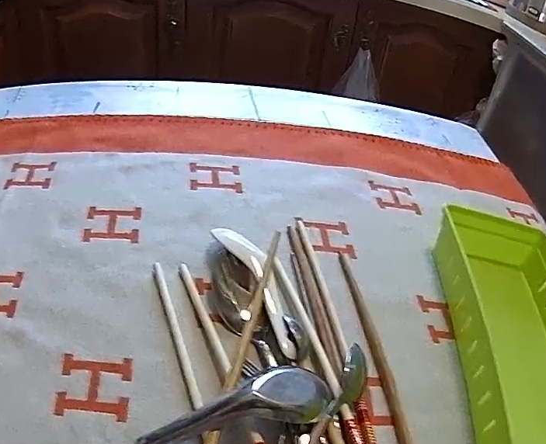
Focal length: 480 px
Of the spot at (426, 102) and the spot at (338, 237), the one nearer the lens is the spot at (338, 237).
The camera's distance to the spot at (346, 411) comes out to 27.1 centimetres.
From the camera, the spot at (434, 217) is more distant than the spot at (169, 311) by 14.7 centimetres.
Of the spot at (313, 216) and the spot at (346, 304), the camera is farther from the spot at (313, 216).
The segment joining the spot at (434, 217) and the spot at (313, 216) has a length of 13.1 centimetres.
